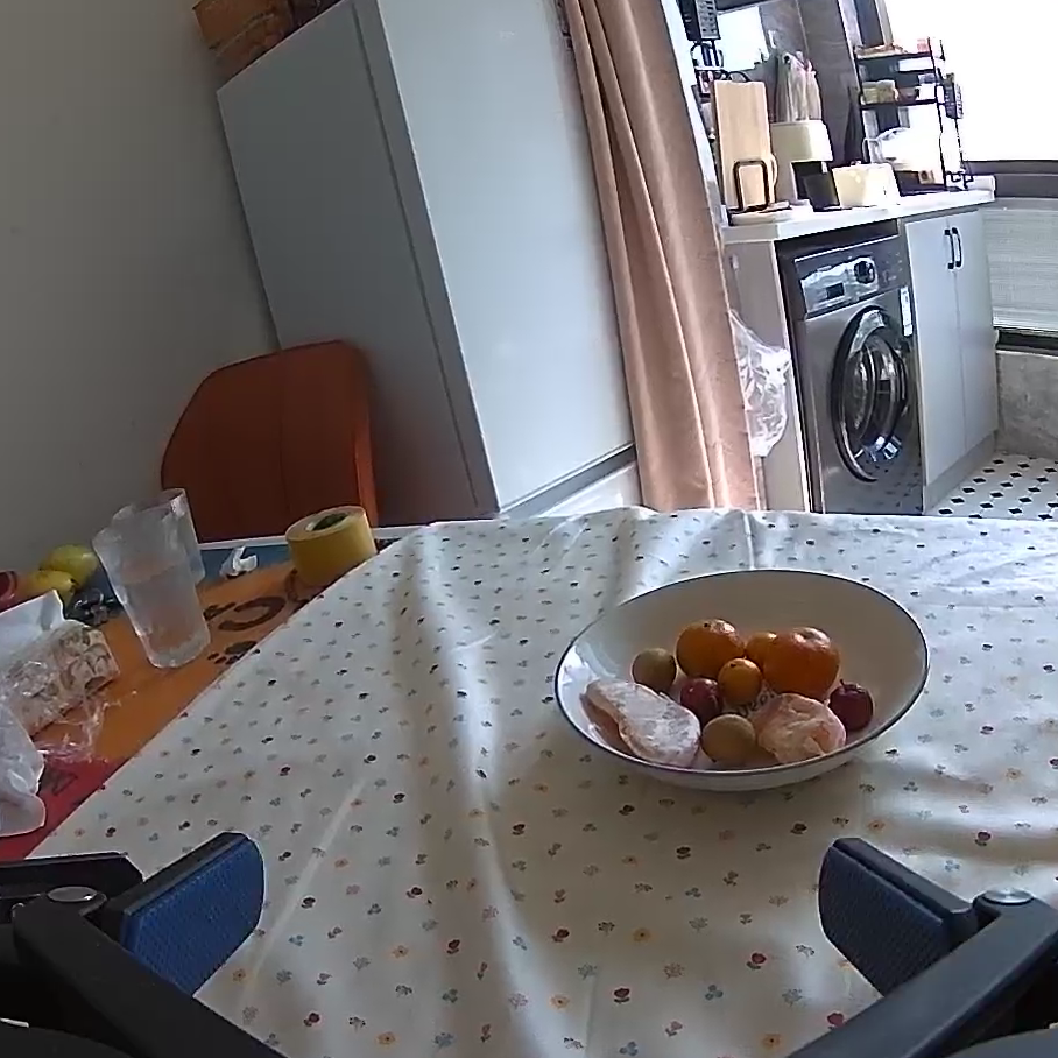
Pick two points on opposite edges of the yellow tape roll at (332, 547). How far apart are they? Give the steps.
True span ≈ 8.0 cm
Edge pixels: (292, 560), (371, 533)
Apparent span = √((371 − 292)² + (560 − 533)²) = 83 px
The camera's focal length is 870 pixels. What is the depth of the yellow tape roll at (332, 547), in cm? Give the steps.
Depth = focal length × true span / apparent span = 870 × 8.0 / 83 = 83.9 cm
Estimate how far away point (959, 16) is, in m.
2.12
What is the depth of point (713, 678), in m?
0.50
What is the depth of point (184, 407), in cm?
148.8
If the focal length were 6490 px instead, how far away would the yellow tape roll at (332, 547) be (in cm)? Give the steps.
Depth = focal length × true span / apparent span = 6490 × 8.0 / 83 = 625.5 cm
